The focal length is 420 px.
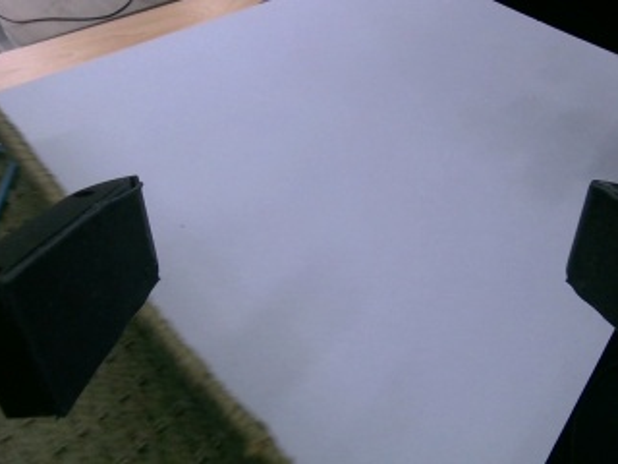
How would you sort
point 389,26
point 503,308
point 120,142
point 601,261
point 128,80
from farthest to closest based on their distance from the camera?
1. point 389,26
2. point 128,80
3. point 120,142
4. point 503,308
5. point 601,261

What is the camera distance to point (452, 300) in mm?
278

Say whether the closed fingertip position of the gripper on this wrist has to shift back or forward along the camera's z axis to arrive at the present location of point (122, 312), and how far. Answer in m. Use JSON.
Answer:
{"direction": "back", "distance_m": 0.022}

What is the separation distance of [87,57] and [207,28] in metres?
0.128

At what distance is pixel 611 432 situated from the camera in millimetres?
234

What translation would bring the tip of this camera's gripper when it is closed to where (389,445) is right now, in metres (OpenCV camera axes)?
(0.030, 0.118, 0.113)

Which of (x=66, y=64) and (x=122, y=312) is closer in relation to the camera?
(x=122, y=312)

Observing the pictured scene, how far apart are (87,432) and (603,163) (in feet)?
1.493

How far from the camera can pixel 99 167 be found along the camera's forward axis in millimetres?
334

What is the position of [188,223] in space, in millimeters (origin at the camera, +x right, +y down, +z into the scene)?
(-85, -6, 306)

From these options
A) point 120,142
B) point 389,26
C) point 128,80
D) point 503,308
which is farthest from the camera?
point 389,26

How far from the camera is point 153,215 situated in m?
0.308

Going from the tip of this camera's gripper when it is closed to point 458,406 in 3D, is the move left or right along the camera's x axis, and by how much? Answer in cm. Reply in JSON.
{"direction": "right", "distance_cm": 7.4}

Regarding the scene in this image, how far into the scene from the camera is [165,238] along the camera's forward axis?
29.6cm

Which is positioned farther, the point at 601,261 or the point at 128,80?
the point at 128,80

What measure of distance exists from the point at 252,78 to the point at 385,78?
139 mm

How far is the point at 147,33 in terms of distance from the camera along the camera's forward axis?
0.485 meters

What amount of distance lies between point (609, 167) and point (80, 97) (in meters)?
0.490

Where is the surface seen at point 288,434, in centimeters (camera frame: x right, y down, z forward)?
(-1.0, 10.6, 22.1)

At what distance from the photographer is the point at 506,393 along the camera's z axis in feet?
0.788

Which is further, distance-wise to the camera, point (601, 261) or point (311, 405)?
point (311, 405)

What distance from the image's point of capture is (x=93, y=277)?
0.252 feet

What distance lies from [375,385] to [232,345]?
0.087m

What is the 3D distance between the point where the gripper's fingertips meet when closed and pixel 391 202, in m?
0.231

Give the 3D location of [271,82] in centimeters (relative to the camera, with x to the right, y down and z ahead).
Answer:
(-3.7, -15.0, 42.2)

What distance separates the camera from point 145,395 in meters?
0.229

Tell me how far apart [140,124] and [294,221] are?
0.549ft
